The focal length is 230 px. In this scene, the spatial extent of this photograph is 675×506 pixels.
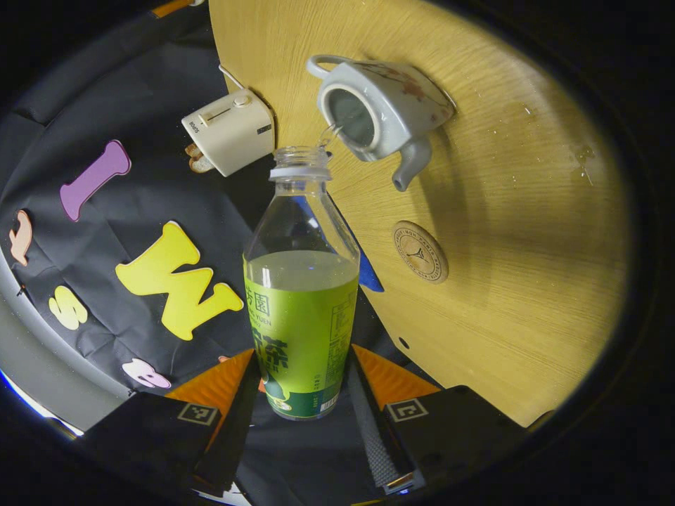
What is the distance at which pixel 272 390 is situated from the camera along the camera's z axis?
0.364ft

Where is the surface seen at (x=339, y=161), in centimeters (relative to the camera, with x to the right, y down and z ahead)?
(0.7, -15.9, 32.1)

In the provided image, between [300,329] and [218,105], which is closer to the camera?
[300,329]

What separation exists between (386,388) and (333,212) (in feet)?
0.33

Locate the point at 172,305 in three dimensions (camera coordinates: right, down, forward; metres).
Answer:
(-0.492, 0.183, 0.529)

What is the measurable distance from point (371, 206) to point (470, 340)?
29.3 cm

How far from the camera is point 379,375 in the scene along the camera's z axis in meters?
0.10

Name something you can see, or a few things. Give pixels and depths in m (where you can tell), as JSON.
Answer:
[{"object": "cream-white toaster", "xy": [229, 130], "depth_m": 0.291}, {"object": "light wooden table", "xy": [517, 296]}, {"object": "green label", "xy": [301, 296], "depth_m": 0.091}, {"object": "round cork-coloured coaster", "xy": [420, 251], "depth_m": 0.300}, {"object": "pale grey ceramic teapot", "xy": [384, 112]}]

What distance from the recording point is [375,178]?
274 mm

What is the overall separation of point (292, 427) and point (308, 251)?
110.6 centimetres

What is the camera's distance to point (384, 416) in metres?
0.07

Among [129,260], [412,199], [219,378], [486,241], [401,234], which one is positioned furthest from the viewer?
[129,260]

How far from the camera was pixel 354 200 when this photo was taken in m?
0.38

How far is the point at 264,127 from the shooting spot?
0.33 metres

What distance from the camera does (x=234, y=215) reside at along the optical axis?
0.52m

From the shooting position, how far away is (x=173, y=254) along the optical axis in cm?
49.0

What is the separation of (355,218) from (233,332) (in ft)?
1.79

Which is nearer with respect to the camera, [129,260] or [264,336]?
[264,336]
